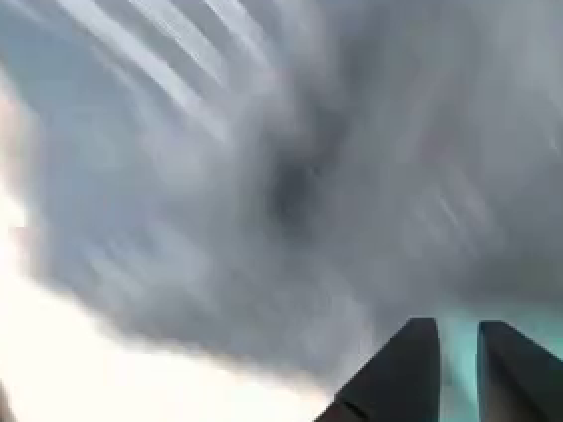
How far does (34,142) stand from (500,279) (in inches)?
7.52

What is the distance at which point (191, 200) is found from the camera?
0.822 ft

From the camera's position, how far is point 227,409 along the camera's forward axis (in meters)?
0.265

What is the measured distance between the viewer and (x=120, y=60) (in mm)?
250

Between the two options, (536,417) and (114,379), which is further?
(114,379)

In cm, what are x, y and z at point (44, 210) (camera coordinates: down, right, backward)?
(0.0, -9.4, -28.2)

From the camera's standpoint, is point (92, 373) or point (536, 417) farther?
point (92, 373)

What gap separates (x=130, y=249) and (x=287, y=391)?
8.3 centimetres

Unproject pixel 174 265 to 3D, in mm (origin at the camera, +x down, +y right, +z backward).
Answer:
(22, -40, -261)

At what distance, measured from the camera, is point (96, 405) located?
296 mm

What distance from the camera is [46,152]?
0.275m

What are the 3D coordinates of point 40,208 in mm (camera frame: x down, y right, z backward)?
(-1, -96, -283)

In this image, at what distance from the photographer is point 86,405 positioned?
0.980 ft

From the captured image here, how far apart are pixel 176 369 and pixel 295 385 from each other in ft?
0.177

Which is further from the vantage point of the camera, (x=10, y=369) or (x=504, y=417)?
(x=10, y=369)

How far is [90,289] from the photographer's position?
0.925ft

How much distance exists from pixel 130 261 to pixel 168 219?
0.027 metres

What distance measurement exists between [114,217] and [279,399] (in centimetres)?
9.6

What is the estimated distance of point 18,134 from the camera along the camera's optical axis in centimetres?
27.9

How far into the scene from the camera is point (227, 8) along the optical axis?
227 mm

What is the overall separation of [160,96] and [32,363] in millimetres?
141
